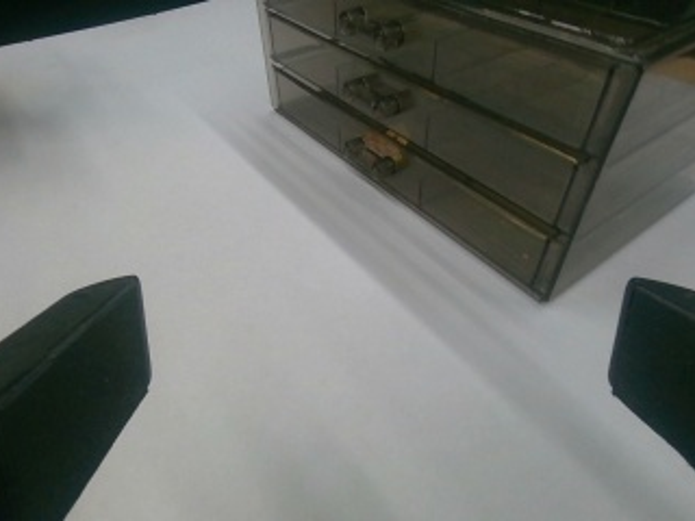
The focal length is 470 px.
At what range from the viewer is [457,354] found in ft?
0.619

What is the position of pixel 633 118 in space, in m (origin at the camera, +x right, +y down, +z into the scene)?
(0.090, -0.045, 0.153)

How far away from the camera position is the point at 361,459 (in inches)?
6.29

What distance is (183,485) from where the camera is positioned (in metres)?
0.154

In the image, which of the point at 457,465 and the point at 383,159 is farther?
the point at 383,159

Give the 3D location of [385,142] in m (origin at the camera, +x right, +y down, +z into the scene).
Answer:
(0.019, -0.062, 0.247)

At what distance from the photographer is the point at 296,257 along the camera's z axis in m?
0.231

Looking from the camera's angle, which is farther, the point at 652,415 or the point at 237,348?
the point at 237,348

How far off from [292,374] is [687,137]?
187 millimetres

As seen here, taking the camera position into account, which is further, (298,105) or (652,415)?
(298,105)

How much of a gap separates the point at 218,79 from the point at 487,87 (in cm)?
27.4

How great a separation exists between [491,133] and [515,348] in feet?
0.282

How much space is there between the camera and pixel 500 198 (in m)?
0.200

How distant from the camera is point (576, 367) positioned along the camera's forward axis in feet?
0.602

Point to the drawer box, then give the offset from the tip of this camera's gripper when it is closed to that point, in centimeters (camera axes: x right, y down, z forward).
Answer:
(485, 120), offset (5.1, -6.2, 7.7)

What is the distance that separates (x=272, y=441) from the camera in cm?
16.4

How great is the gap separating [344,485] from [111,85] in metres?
0.377

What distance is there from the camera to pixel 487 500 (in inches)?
5.90
